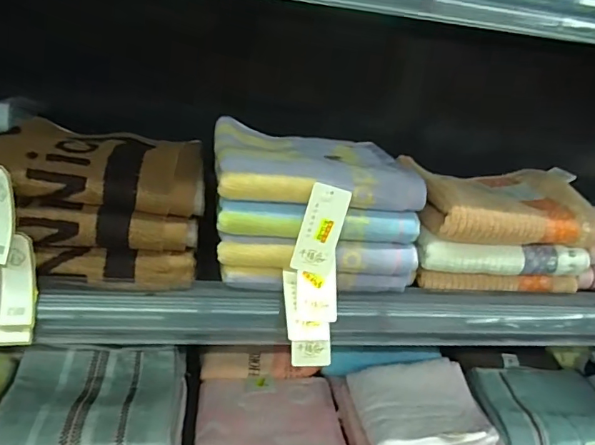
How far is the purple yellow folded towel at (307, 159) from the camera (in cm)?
48.6
